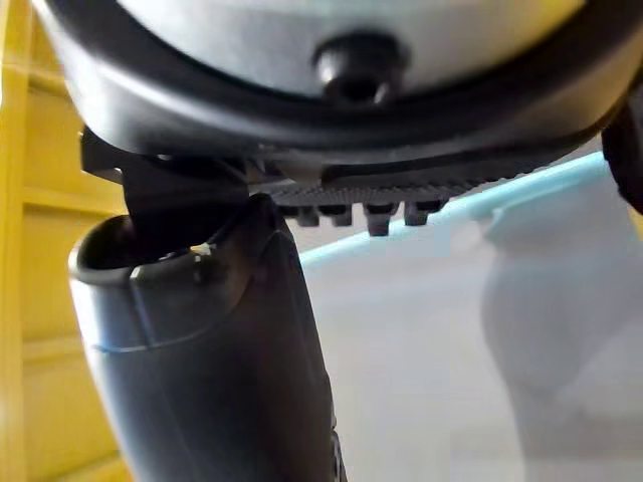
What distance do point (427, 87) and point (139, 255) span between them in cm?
6.8

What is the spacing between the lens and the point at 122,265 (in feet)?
0.21

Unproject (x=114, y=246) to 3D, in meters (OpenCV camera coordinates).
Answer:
(-0.046, 0.000, 0.066)

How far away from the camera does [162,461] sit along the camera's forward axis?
6.8 centimetres

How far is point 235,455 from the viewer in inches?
2.69

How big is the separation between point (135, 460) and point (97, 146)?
7.0 centimetres

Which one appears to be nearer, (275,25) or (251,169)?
(275,25)

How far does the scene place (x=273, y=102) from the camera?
5.5 cm

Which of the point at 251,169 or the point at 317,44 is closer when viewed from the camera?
the point at 317,44

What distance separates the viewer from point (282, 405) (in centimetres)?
7.4

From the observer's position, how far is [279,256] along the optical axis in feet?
0.24

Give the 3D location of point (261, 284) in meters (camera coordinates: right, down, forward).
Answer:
(-0.015, 0.009, 0.070)

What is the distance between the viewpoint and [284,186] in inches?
3.20

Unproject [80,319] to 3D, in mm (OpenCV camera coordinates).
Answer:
(-50, 15, 61)

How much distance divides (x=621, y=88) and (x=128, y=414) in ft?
0.38

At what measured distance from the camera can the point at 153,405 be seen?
2.56 inches

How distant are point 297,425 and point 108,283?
0.180ft

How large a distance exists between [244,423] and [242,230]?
0.04 m

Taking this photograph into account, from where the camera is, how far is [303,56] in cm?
5.1

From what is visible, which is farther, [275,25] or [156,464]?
[156,464]
